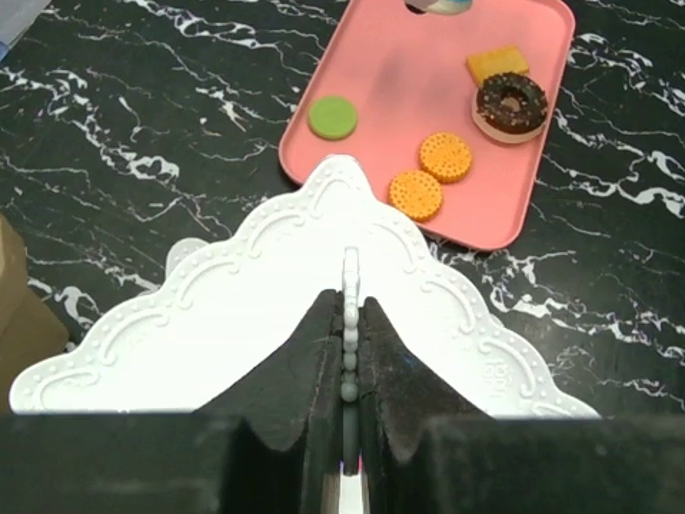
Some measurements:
Operator: If a divider were set up midway between the green disc at (331,113) and the chocolate doughnut at (511,99), which compartment would the green disc at (331,113) end up in, from the camera's view: left or right?
Robot: left
Operator: To slide the chocolate doughnut at (511,99) toward the green disc at (331,113), which way do I push it, left or right, from the camera's view?
Robot: left
